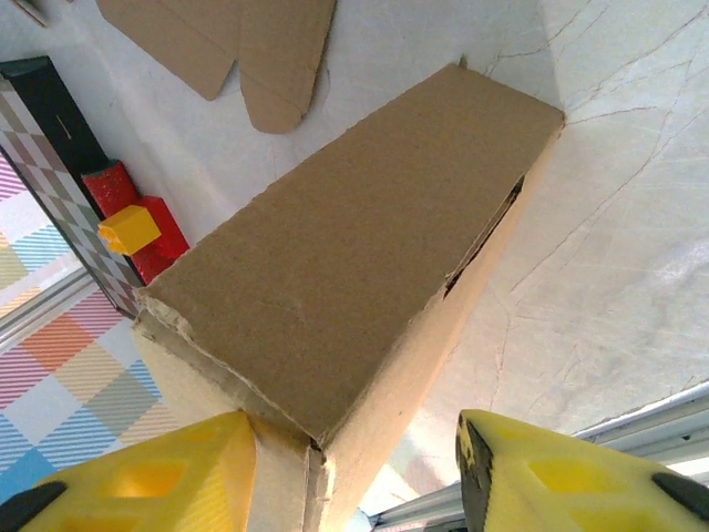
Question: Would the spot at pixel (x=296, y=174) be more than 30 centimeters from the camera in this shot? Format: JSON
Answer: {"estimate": false}

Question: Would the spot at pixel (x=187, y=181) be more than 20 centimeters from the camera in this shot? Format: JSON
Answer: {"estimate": true}

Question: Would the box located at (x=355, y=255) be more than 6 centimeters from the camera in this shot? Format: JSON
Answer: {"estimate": true}

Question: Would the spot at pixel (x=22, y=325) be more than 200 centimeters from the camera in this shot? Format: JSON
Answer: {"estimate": false}

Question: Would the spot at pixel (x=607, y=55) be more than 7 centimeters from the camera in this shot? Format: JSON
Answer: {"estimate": true}

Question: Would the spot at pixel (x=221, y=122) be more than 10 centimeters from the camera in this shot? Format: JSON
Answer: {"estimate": true}

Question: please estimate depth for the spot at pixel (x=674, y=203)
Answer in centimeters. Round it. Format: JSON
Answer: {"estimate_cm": 16}

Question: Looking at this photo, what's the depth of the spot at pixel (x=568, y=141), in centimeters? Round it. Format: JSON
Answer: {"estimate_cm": 17}

